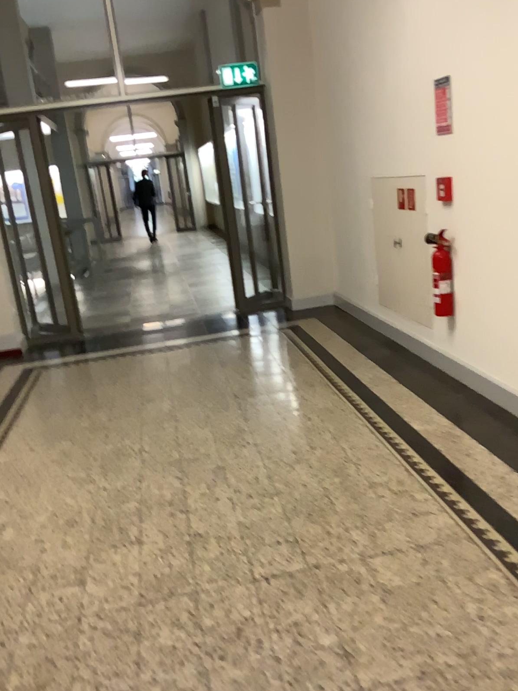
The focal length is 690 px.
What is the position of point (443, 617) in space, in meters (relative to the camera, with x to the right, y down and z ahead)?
(0.56, 0.83, 2.10)

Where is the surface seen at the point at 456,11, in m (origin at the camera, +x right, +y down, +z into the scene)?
(1.00, -1.71, 3.55)

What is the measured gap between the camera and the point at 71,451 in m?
3.86

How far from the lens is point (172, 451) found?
367cm

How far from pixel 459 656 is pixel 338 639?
35 cm

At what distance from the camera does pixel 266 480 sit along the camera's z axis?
10.4 ft

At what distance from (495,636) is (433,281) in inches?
108

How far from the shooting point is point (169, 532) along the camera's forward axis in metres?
2.81

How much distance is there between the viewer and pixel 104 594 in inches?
96.0

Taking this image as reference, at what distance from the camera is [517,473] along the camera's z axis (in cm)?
294

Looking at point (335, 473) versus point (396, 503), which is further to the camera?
point (335, 473)

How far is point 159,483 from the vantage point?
3.29m

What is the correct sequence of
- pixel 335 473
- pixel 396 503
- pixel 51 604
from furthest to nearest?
pixel 335 473
pixel 396 503
pixel 51 604

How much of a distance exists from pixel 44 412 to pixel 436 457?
266 centimetres

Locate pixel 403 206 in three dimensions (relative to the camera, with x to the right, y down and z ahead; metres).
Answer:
(0.98, -0.94, 4.69)

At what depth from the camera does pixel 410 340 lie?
4.98m

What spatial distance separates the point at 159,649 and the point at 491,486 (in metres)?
1.51

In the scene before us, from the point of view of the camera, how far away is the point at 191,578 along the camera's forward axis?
2.48 m

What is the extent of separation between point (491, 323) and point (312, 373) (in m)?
1.40

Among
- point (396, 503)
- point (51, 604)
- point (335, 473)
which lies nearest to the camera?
point (51, 604)

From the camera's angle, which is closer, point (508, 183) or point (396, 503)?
point (396, 503)

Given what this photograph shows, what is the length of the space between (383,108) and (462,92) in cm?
118
